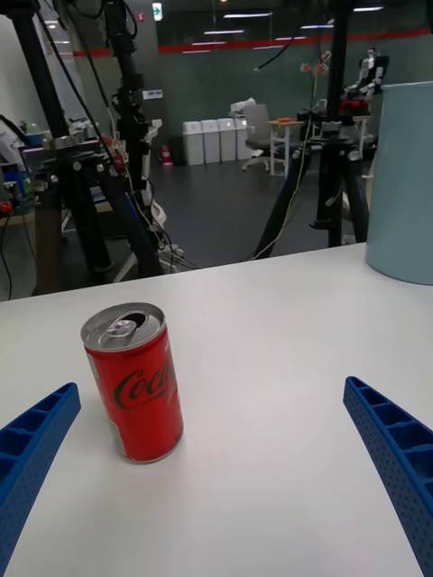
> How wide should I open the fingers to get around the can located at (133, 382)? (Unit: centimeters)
The can located at (133, 382): about 4.9 cm.
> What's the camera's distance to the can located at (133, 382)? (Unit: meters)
About 0.210 m from the camera.
